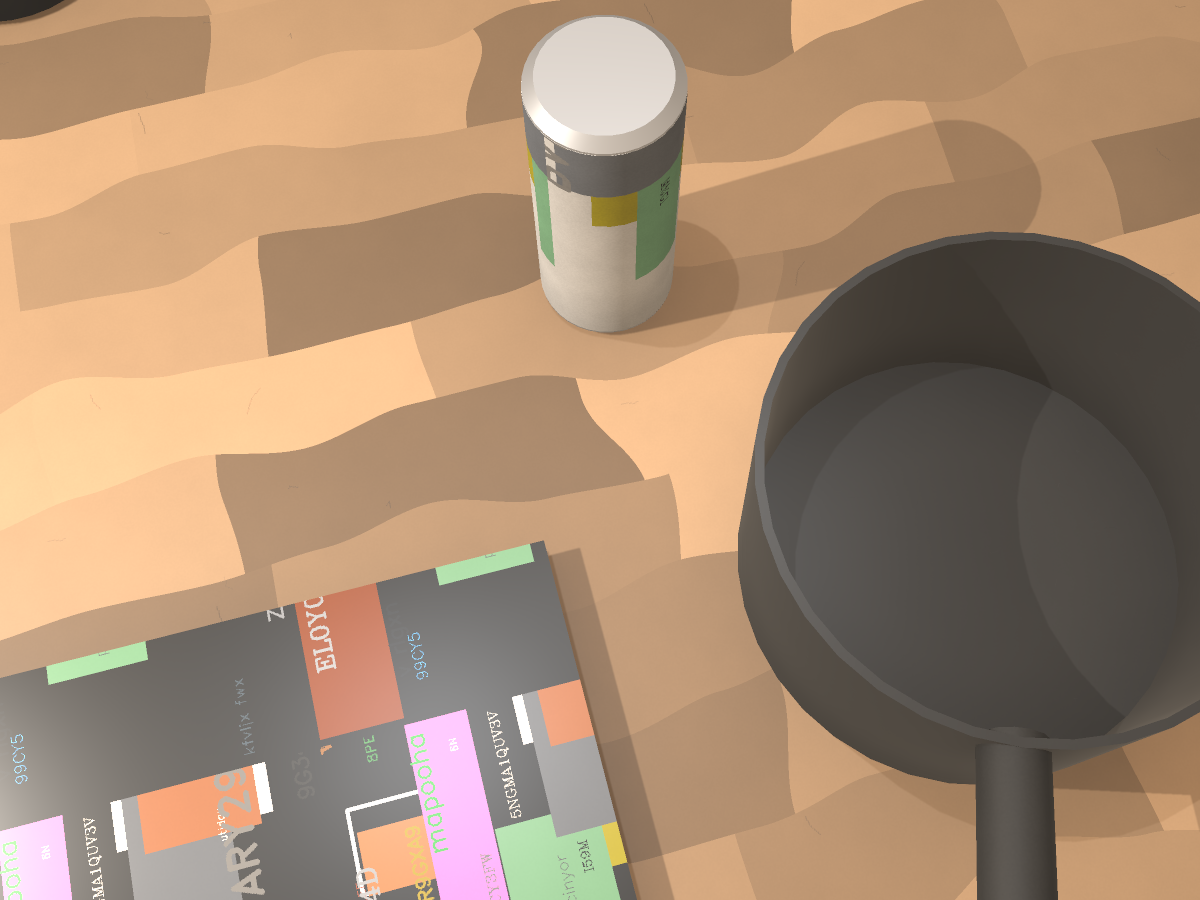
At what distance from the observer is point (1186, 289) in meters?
0.555

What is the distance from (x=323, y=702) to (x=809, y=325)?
0.697 ft

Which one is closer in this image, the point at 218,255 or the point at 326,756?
the point at 326,756

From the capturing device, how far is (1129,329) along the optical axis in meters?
0.477

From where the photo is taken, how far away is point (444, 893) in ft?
1.511

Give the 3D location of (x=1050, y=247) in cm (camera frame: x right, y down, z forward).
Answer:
(14.9, -6.7, 45.7)

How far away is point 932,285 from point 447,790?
242mm

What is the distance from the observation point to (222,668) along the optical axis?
48.9 centimetres

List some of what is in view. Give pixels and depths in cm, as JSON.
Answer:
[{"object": "can", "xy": [605, 167], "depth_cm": 43.6}]

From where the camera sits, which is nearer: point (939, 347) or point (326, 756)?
point (326, 756)

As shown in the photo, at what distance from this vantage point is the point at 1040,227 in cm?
56.6

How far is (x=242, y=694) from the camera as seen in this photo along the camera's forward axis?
1.593 feet

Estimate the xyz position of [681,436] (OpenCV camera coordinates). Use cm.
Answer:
(3.2, -0.5, 53.4)

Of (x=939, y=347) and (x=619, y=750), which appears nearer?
(x=619, y=750)

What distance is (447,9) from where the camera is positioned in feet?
1.996

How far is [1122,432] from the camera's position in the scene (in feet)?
1.712

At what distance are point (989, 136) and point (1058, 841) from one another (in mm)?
287

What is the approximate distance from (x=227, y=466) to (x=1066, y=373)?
1.056ft
